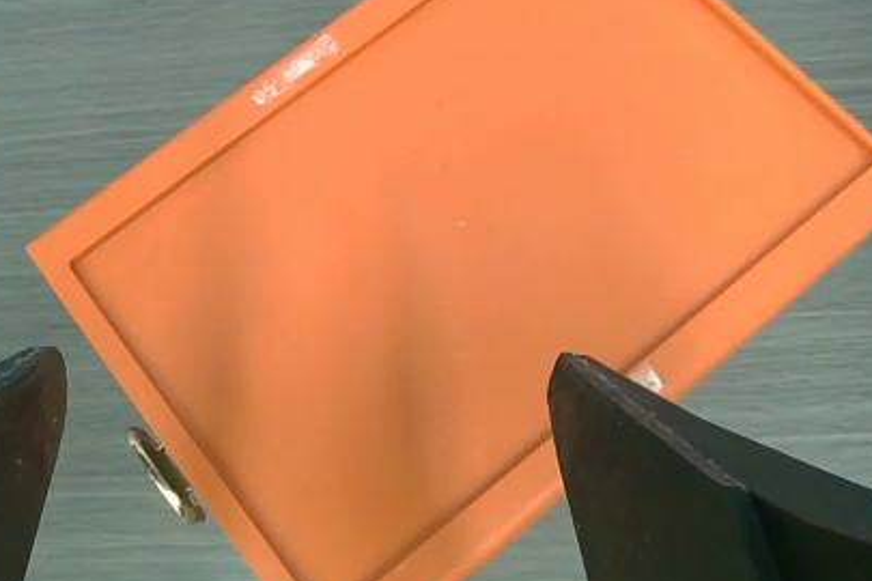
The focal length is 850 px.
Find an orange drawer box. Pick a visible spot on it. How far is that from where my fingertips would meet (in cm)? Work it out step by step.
Where the fingertips would meet: pixel (301, 368), depth ~ 14.9 cm
Orange drawer box: pixel (466, 246), depth ~ 25.9 cm
Ahead = object depth - fingertip depth = 25.9 - 14.9 = 11.0 cm
Right of the fingertips ~ 4.8 cm
Down from the fingertips ~ -2.4 cm
Straight-line distance = sqrt(ahead**2 + right**2 + down**2) = sqrt(11.0**2 + 4.8**2 + (-2.4)**2) = 12.2 cm
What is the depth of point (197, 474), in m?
0.24
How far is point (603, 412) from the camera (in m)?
0.12
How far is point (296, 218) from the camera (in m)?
0.27
